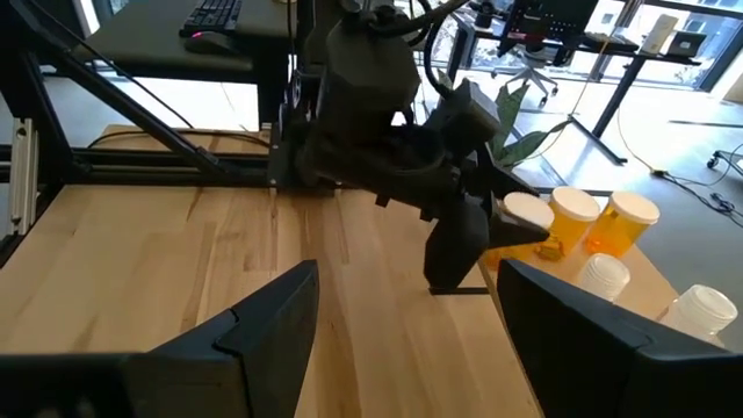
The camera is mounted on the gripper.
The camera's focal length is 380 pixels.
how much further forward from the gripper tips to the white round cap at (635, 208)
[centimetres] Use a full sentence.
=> The forward offset of the white round cap at (635, 208) from the gripper's fingertips along the tool axis is 24.1 cm.
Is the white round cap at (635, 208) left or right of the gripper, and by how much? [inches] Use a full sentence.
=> Centering the tool tip on the white round cap at (635, 208) calls for a sideways translation of 9.3 in right.
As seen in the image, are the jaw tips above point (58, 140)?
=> No.
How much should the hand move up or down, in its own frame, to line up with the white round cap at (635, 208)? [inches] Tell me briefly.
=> Move 2.7 in down.
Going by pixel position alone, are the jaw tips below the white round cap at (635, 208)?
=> Yes.
